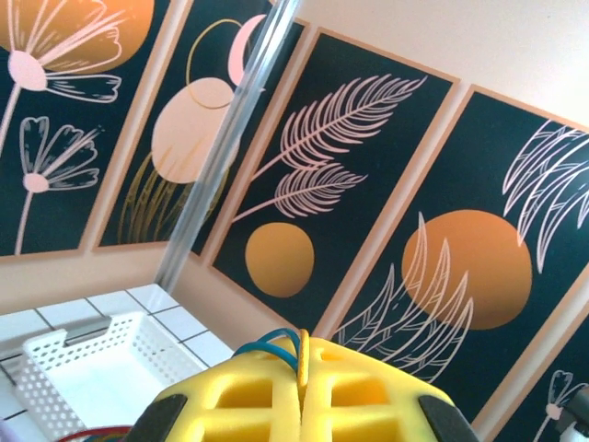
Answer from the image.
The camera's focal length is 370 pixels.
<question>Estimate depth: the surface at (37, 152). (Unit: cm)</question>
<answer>54.8 cm</answer>
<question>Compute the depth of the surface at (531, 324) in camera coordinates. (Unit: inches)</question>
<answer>25.6 in</answer>
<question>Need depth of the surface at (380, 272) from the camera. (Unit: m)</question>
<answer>0.759 m</answer>
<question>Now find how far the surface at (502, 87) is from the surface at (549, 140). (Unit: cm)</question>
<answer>12.4 cm</answer>
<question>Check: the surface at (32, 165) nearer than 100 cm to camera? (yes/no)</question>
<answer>yes</answer>
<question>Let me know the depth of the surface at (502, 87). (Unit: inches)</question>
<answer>25.7 in</answer>
